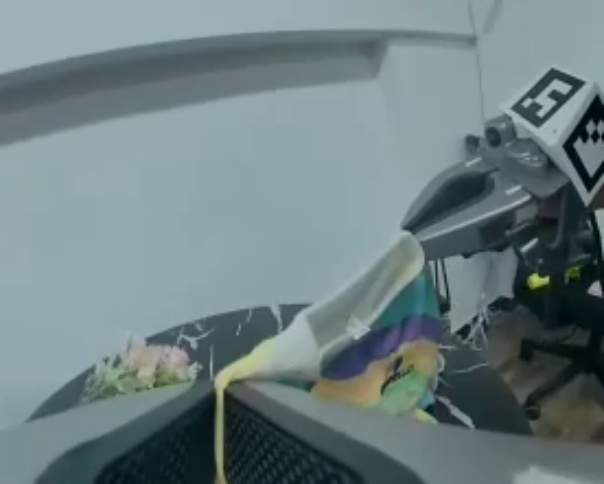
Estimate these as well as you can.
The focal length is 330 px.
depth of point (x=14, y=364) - 77.8 cm.
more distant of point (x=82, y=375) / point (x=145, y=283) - Point (x=145, y=283).
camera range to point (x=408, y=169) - 142.9 cm.
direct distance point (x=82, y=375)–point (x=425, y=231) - 71.3 cm.
